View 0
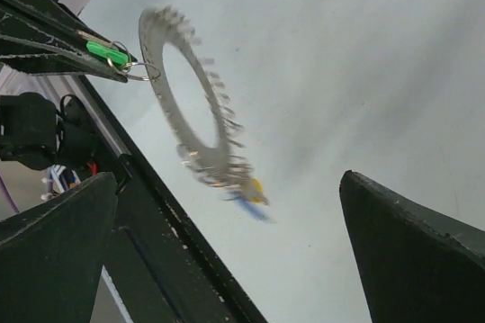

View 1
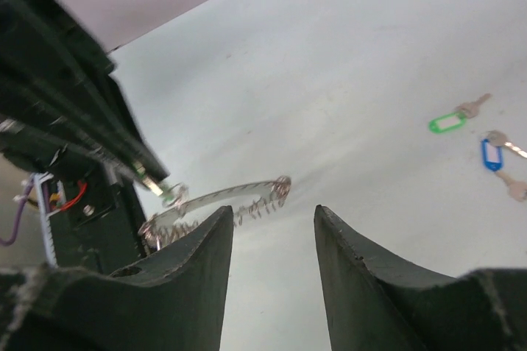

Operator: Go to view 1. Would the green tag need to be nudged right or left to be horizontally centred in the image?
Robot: left
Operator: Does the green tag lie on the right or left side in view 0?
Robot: left
